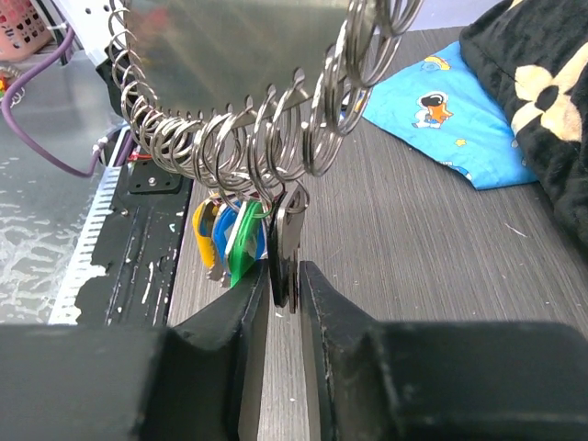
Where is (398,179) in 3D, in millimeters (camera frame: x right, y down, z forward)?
(135, -56, 446)

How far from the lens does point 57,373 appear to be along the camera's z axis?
3.2 centimetres

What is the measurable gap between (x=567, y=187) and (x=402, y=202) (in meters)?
0.158

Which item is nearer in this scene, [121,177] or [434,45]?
[121,177]

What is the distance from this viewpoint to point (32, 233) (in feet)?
1.475

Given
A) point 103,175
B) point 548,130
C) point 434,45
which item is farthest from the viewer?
point 434,45

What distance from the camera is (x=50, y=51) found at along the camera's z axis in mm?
712

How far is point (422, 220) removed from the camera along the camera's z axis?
1.342 ft

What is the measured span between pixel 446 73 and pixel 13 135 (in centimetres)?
68.5

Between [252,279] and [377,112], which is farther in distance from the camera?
[377,112]

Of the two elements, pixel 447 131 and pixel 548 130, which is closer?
pixel 548 130

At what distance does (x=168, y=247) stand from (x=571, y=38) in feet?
1.600

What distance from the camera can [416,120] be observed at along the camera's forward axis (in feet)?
1.616

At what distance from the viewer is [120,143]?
0.539m

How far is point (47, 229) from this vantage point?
451 mm

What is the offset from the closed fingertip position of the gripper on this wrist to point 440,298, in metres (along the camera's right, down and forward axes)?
(0.152, 0.055, 0.206)

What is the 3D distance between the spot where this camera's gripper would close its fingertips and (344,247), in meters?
0.258

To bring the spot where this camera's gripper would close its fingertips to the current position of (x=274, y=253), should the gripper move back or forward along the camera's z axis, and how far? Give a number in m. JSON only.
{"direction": "back", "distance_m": 0.027}

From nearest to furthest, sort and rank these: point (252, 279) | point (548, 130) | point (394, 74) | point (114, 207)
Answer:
point (252, 279)
point (548, 130)
point (114, 207)
point (394, 74)

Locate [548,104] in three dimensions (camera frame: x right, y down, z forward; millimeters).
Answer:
(279, -129, 384)

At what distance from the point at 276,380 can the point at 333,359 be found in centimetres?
29.4

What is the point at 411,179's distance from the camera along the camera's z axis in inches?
17.49

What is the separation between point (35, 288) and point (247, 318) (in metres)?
0.421

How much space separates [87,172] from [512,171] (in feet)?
1.767

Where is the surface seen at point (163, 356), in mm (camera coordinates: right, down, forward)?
(-14, 15, 41)

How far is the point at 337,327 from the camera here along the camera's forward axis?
0.258 feet

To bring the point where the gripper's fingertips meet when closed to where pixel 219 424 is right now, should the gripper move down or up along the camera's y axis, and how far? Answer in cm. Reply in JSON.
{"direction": "down", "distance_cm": 2.0}
